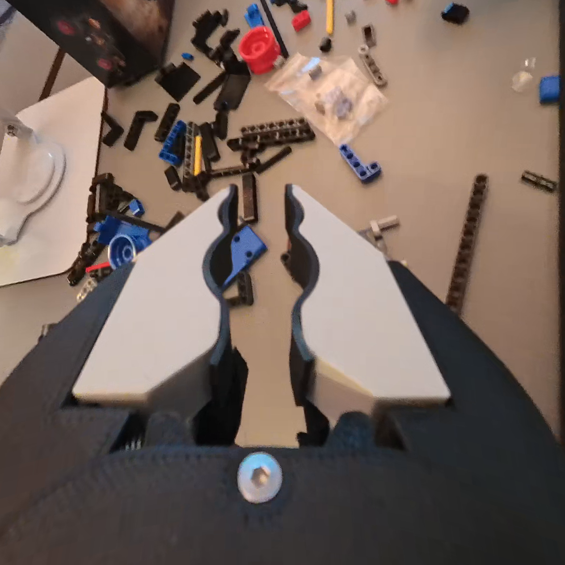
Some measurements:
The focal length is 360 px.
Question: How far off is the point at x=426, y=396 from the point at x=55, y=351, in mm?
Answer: Roughly 70 mm in a straight line.

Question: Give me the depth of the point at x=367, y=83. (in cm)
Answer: Maybe 23.6 cm.

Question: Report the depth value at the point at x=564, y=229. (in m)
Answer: It's roughly 0.182 m from the lens.

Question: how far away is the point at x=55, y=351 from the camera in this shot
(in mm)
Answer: It's about 72 mm away.

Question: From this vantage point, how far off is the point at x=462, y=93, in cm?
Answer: Estimated at 21.6 cm.

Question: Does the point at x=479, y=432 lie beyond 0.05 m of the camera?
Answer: Yes

